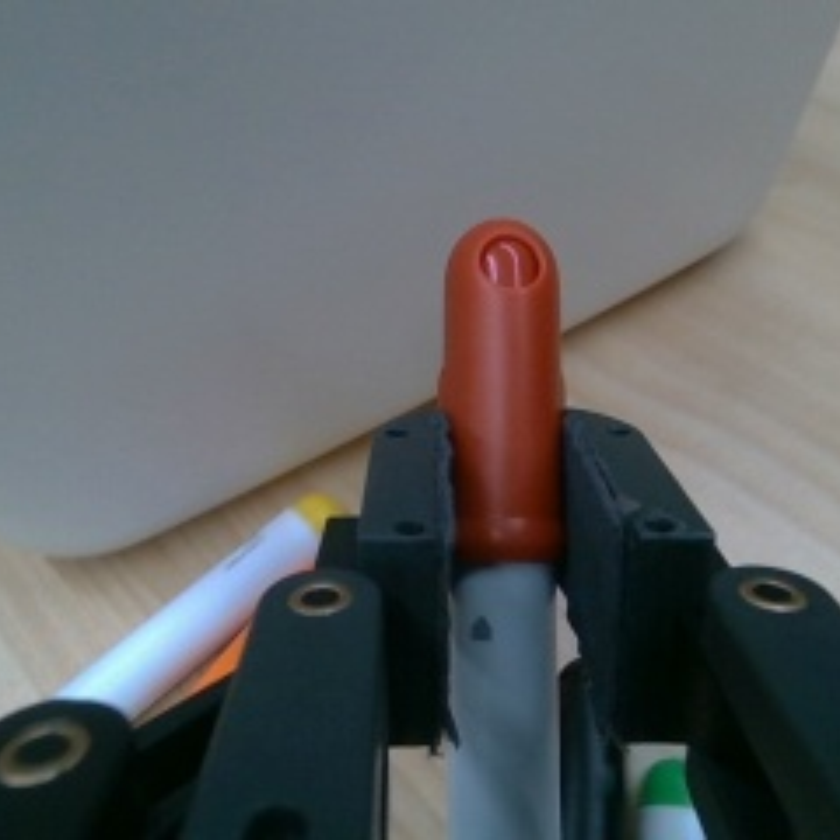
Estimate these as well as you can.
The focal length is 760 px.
Input: Do you know how wide the orange marker at column 498, row 390 is? Roughly is fine.
Output: 0.02 metres.
